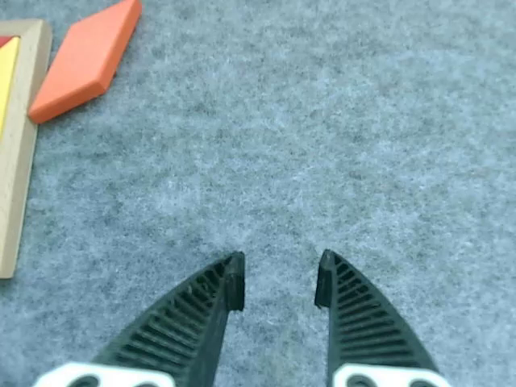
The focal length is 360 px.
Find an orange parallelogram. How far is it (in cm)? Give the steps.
Position in the image: (85, 58)
Edge pixels: (59, 47), (113, 74)
Apparent span = √((113 - 59)² + (74 - 47)²) = 60 px
Actual span ≈ 2.8 cm
Distance from the camera = focal length × actual span / apparent span = 360 × 2.8 / 60 = 16.8 cm
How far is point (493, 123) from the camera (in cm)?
15.6
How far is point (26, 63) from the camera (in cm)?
16.7
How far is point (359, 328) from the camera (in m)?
0.089
